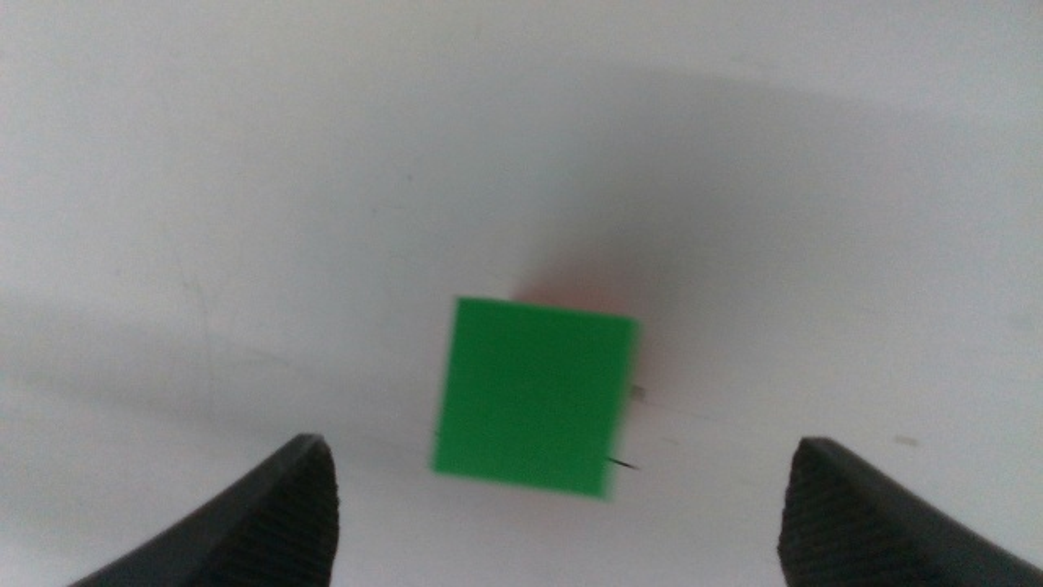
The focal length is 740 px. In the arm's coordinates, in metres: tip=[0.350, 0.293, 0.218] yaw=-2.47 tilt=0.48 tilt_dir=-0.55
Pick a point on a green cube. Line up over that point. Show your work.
Green cube: pixel (535, 392)
Where the gripper would land: (601, 435)
Error right in the picture ≈ -0.018 m
Error up in the picture ≈ 0.012 m
Picture right, in the arm's axes = (cos(yaw), sin(yaw)) = (cos(-2.47), sin(-2.47)) = (-0.783, -0.622)
Picture up, in the arm's axes = (-sin(yaw), cos(yaw)) = (0.622, -0.783)
Move = error right × picture right + error up × picture up = -0.018 × (-0.783, -0.622) + 0.012 × (0.622, -0.783) = (0.022, 0.002) m
New position = tip + move = (0.350, 0.293) + (0.022, 0.002) = (0.372, 0.295) m
Length of the move = √(0.022² + 0.002²) = 0.022 m
Lined up to begin with (within 0.02 m)? 0.022 ≥ 0.02, so no
